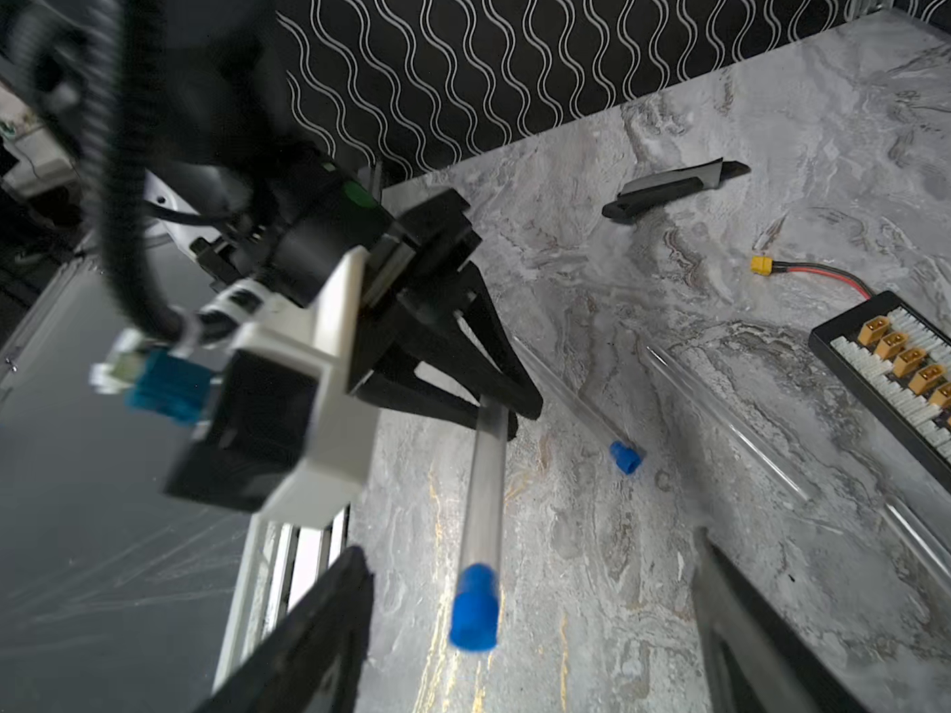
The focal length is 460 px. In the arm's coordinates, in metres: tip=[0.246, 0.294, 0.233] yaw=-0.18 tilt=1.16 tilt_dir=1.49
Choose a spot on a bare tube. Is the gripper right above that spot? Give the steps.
Bare tube: pixel (722, 417)
Where the gripper would land: (621, 668)
Gap right in the image ~ 0.087 m
Gap up in the image ~ 0.135 m
Image right, in the arm's axes = (cos(yaw), sin(yaw)) = (cos(-0.18), sin(-0.18)) = (0.984, -0.179)
Image up, in the arm's axes = (-sin(yaw), cos(yaw)) = (0.179, 0.984)
Move = gap right * image right + gap up * image up = 0.087 * (0.984, -0.179) + 0.135 * (0.179, 0.984) = (0.110, 0.117) m
New position = tip + move = (0.246, 0.294) + (0.110, 0.117) = (0.356, 0.411) m
Distance to move = sqrt(0.110**2 + 0.117**2) = 0.161 m
Lined up (within 0.02 m)? 0.161 >= 0.02, so no
